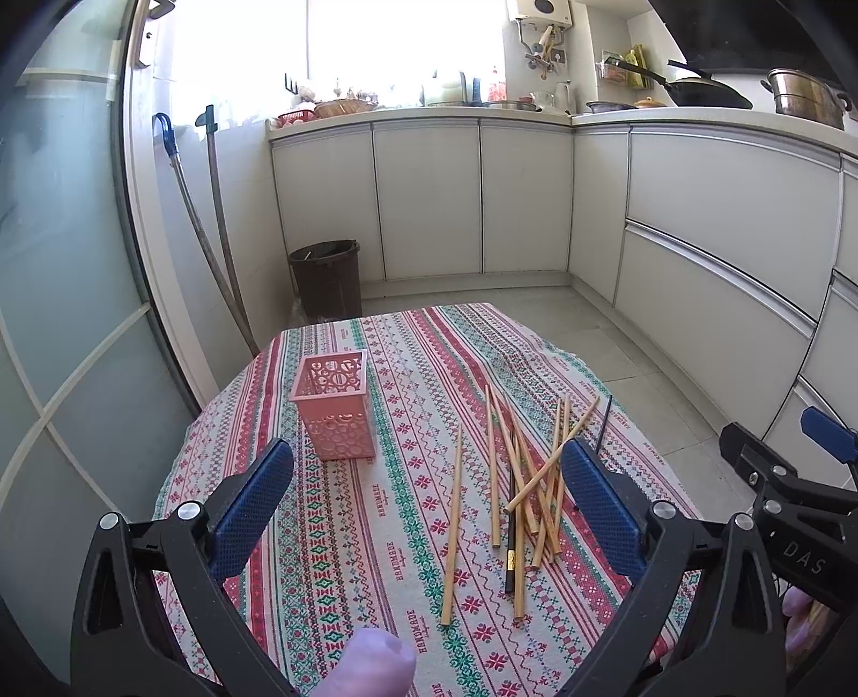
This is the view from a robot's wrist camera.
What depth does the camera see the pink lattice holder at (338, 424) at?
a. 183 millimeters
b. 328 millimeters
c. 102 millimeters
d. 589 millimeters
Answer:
b.
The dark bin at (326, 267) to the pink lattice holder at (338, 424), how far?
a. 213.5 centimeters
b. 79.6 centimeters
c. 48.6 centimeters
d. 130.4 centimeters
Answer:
b.
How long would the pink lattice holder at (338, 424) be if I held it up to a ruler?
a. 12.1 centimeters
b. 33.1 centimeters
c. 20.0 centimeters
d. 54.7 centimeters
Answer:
a.
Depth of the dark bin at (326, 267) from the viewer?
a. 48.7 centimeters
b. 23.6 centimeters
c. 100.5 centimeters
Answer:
c.
